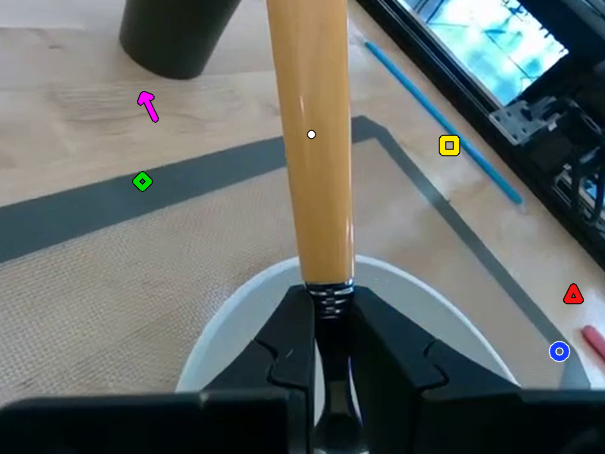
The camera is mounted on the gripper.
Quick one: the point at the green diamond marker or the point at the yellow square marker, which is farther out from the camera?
The point at the yellow square marker.
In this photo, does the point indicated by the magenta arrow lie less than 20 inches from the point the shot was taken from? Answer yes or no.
Yes.
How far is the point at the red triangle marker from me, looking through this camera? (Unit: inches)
Around 16.6 inches.
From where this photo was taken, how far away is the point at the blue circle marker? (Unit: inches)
Around 13.7 inches.
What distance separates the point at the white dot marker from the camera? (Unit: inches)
Around 3.6 inches.
